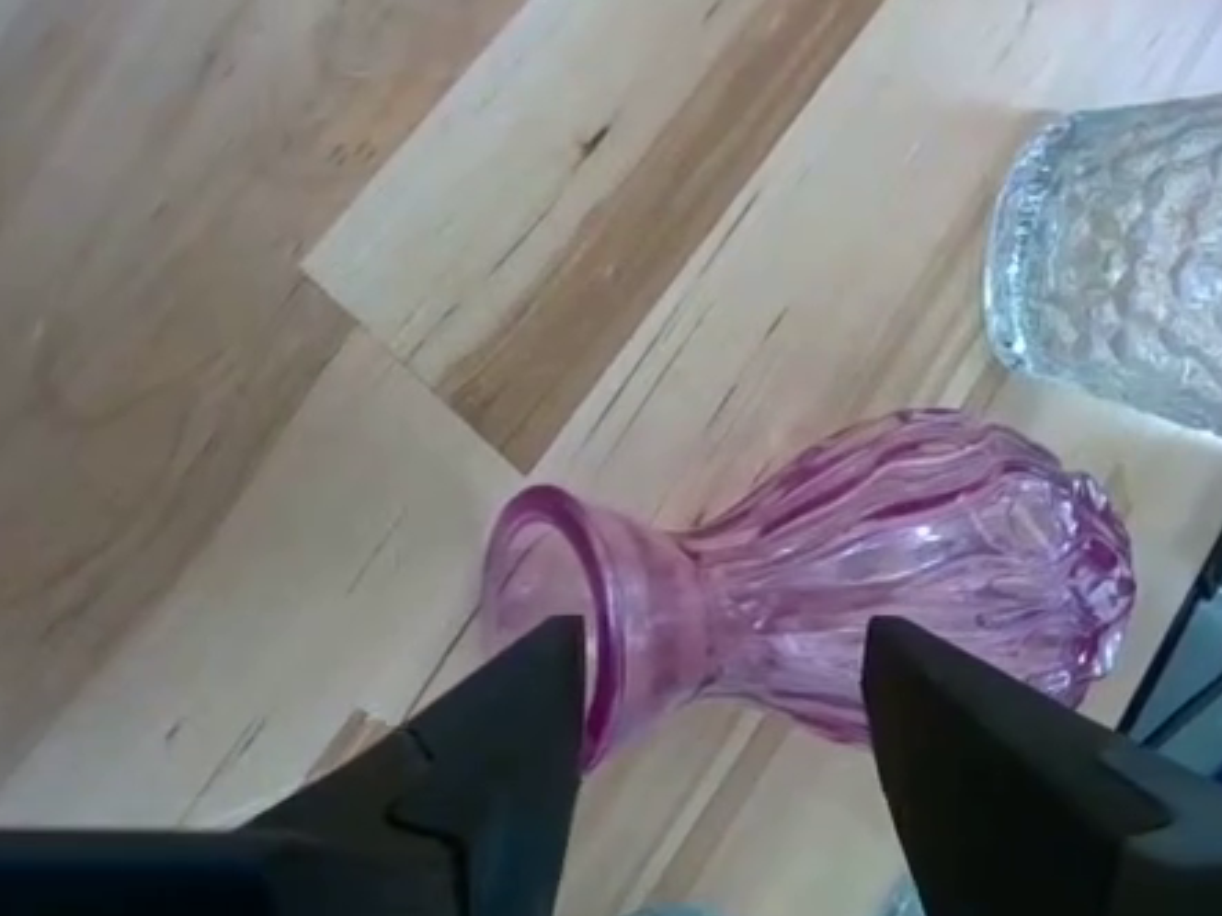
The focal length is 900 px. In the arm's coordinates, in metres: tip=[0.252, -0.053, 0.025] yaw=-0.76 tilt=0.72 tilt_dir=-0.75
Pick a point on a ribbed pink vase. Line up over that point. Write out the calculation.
Ribbed pink vase: at (955, 561)
Going straight down, the gripper lands at: (663, 617)
Offset right in the image: about 0.049 m
Offset up in the image: about -0.002 m
Image right, in the arm's axes = (cos(yaw), sin(yaw)) = (cos(-0.76), sin(-0.76)) = (0.725, -0.689)
Image up, in the arm's axes = (-sin(yaw), cos(yaw)) = (0.689, 0.725)
Move = offset right * image right + offset up * image up = 0.049 * (0.725, -0.689) + (-0.002) * (0.689, 0.725) = (0.034, -0.035) m
Target = tip + move = (0.252, -0.053) + (0.034, -0.035) = (0.286, -0.088) m
Length of the move = sqrt(0.034^2 + (-0.035)^2) = 0.049 m
Lined up to begin with (within 0.02 m)? 0.049 >= 0.02, so no
